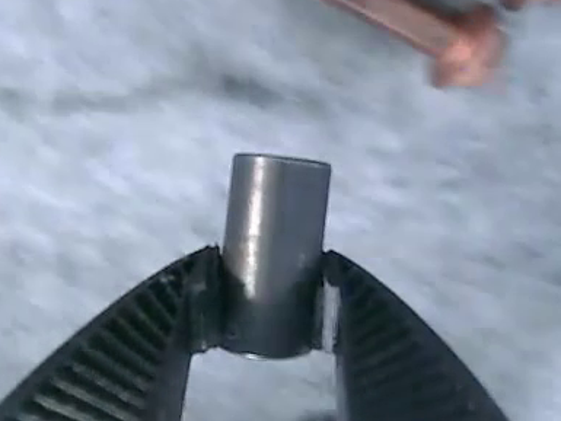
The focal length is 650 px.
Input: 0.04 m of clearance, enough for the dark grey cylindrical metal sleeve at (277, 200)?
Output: Yes
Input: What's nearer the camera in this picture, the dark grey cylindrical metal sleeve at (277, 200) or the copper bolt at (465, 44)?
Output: The dark grey cylindrical metal sleeve
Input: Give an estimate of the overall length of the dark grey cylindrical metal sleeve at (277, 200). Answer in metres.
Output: 0.036 m
